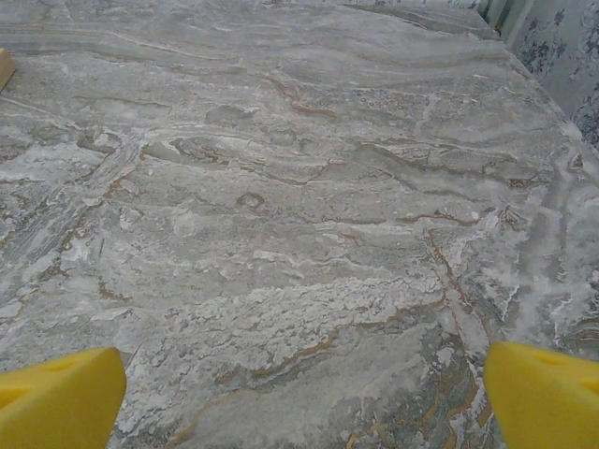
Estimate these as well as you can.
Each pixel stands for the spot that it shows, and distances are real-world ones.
Distance of the point at (x=98, y=431) relative to the point at (x=30, y=210)? Answer: Roughly 14.8 cm
The point at (x=131, y=366) vs the point at (x=30, y=210): is the first one nearer the camera? Answer: Yep
I'm wondering how far the point at (x=371, y=161) is from the point at (x=444, y=137). Answer: Roughly 5.9 cm
Of the two, the point at (x=371, y=161) and the point at (x=383, y=393), which is closest to the camera? Answer: The point at (x=383, y=393)
Is the point at (x=444, y=137) farther from the camera than the point at (x=98, y=431), or is it the other way around? Answer: The point at (x=444, y=137)
